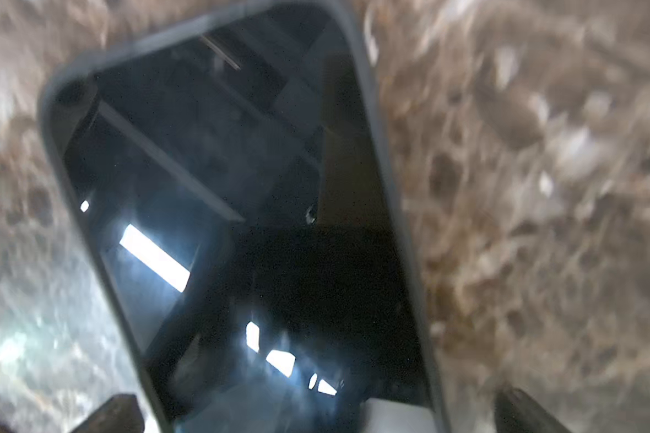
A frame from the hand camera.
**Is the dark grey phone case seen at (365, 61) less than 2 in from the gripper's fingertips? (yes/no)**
no

